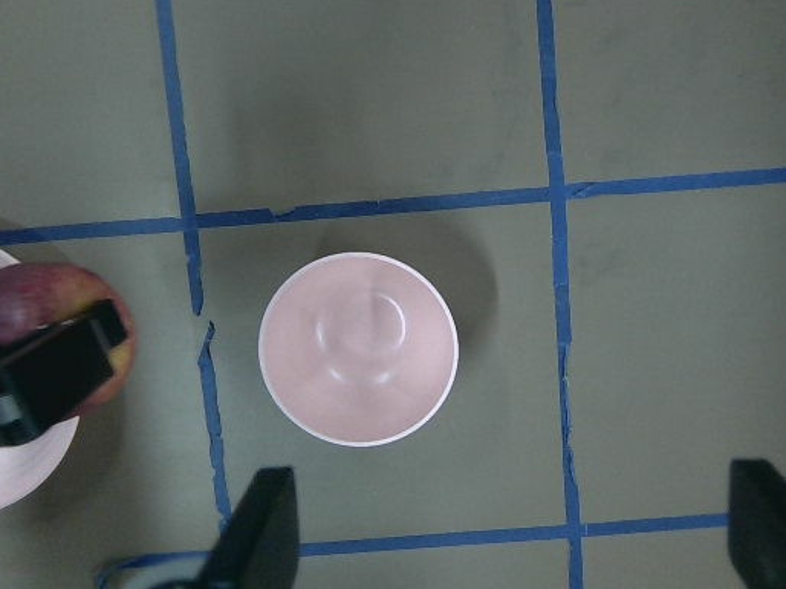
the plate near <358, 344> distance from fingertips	32.3 cm.
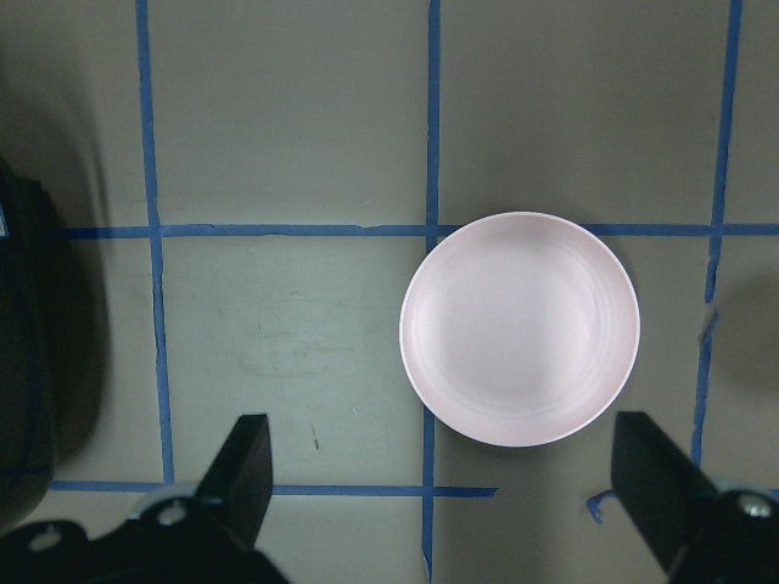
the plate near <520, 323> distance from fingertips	33.9 cm.
